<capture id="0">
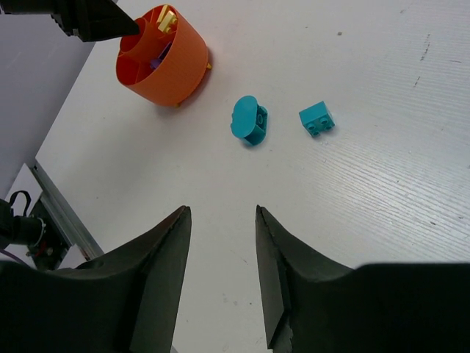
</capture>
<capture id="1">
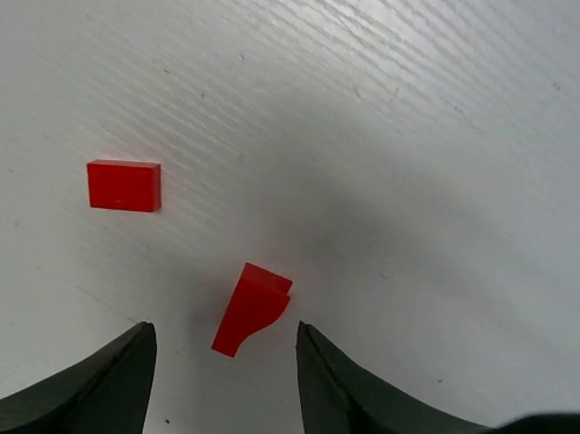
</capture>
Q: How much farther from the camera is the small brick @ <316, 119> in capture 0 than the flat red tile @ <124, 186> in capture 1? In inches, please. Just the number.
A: 6.9
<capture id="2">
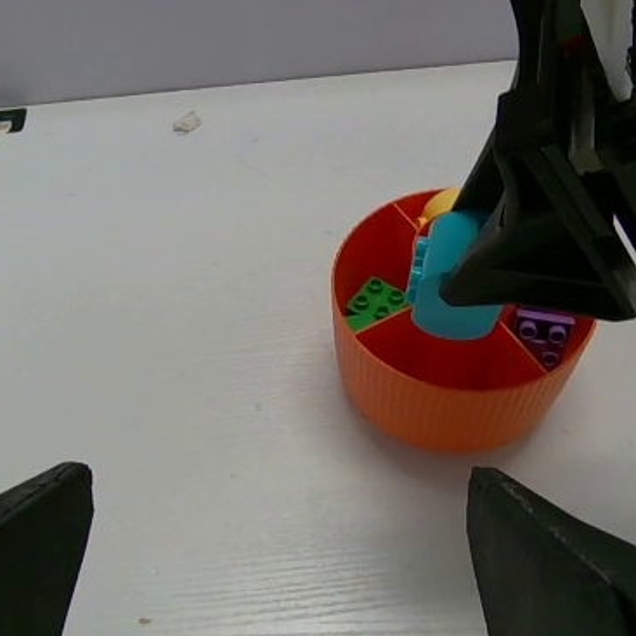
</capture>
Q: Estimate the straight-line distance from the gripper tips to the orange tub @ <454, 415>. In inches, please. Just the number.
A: 9.3
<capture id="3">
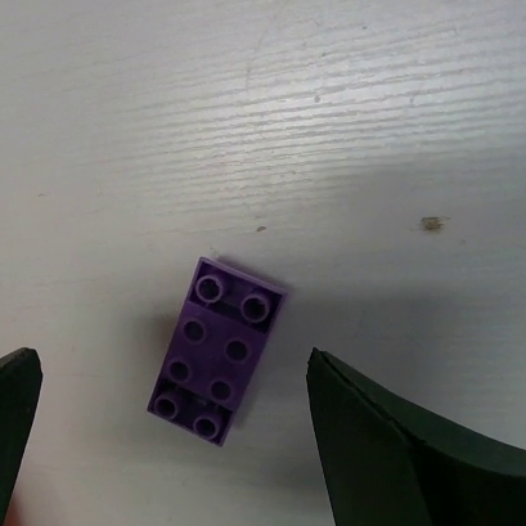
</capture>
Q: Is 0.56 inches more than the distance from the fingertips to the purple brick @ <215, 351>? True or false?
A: False.
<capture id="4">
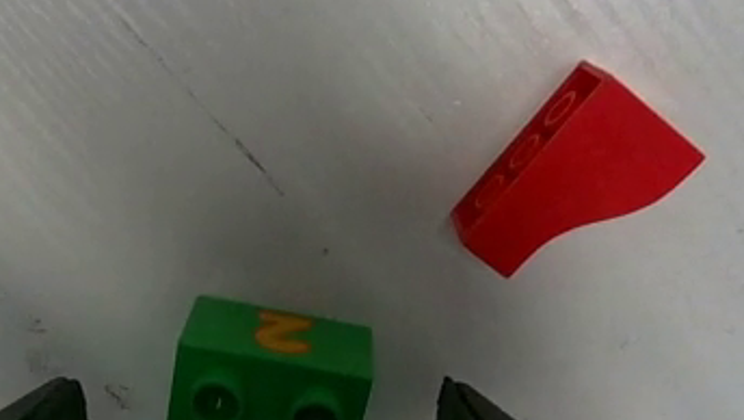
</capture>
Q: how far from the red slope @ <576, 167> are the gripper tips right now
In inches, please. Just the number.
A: 2.6
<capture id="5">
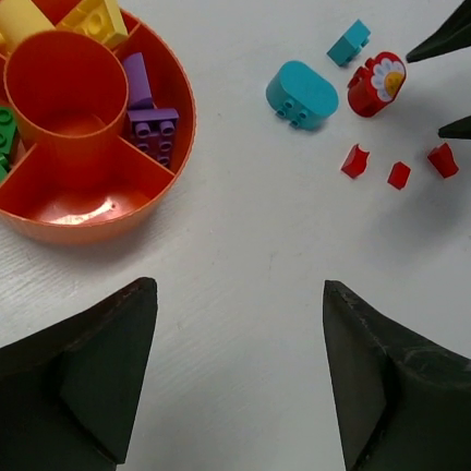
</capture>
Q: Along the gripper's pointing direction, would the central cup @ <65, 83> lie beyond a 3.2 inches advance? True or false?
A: True.
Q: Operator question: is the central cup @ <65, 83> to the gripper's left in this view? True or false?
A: True.
